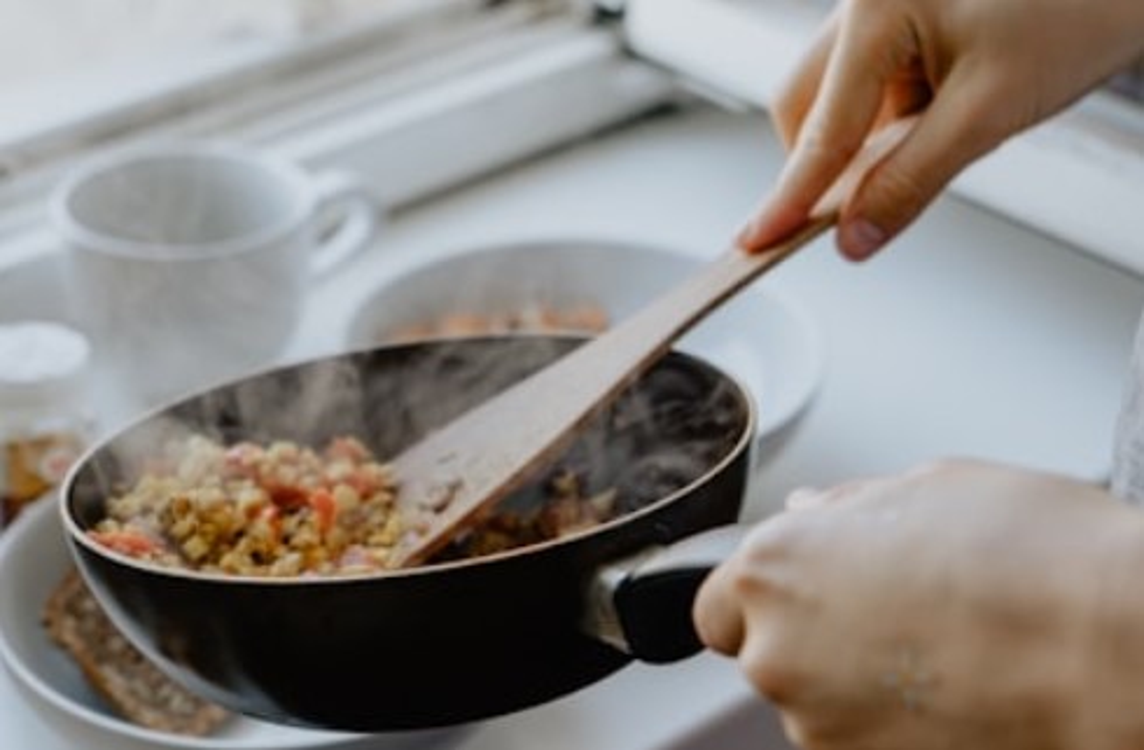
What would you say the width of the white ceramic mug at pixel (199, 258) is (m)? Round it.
Roughly 0.13 m.
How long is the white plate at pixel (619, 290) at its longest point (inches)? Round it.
I make the white plate at pixel (619, 290) about 8 in.
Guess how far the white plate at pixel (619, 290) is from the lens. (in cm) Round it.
About 138 cm from the camera.
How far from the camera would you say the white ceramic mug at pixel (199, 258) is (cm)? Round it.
Depth: 125 cm.
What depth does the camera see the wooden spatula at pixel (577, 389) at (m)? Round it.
The camera is 1.14 m from the wooden spatula at pixel (577, 389).
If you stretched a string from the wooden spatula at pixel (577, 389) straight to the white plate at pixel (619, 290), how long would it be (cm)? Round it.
Around 25 cm, point to point.
